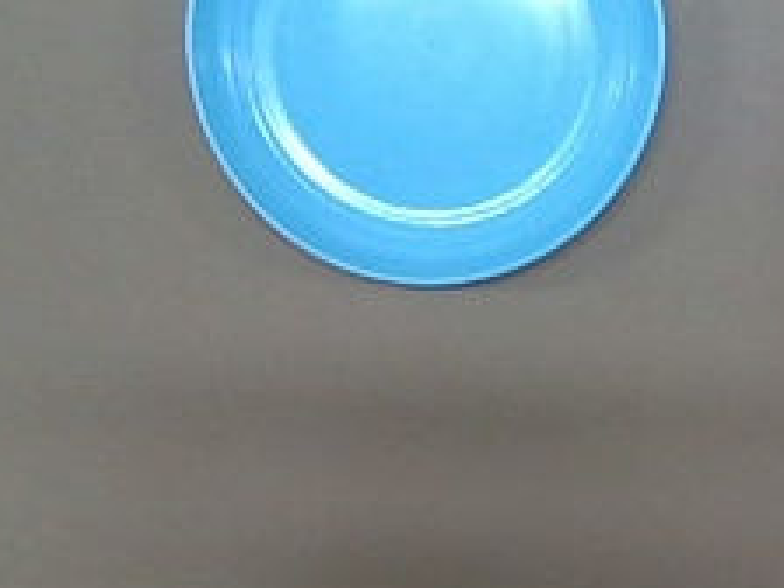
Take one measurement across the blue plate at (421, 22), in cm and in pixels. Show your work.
Actual size ≈ 19.4 cm
Edge pixels: (190, 43), (663, 43)
Apparent size = 663 − 190 = 473 px
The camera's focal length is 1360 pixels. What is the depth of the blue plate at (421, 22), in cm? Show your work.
Depth = focal length × actual size ÷ apparent size = 1360 × 19.4 ÷ 473 = 55.8 cm
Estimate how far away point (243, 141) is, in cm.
56.6
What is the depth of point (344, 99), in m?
0.575
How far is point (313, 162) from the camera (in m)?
0.579
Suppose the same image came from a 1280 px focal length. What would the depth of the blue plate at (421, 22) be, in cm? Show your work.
Depth = focal length × actual size ÷ apparent size = 1280 × 19.4 ÷ 473 = 52.5 cm
